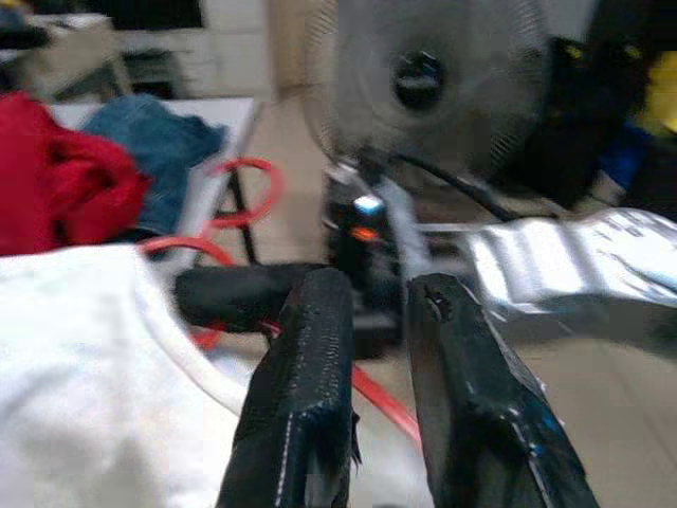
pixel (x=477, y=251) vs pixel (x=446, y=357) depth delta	6 inches.
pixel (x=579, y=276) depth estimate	8 inches.
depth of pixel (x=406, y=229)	8 inches.
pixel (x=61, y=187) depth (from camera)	16 inches.
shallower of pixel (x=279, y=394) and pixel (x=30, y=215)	Pixel (x=279, y=394).
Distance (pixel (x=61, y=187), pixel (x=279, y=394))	17 inches.
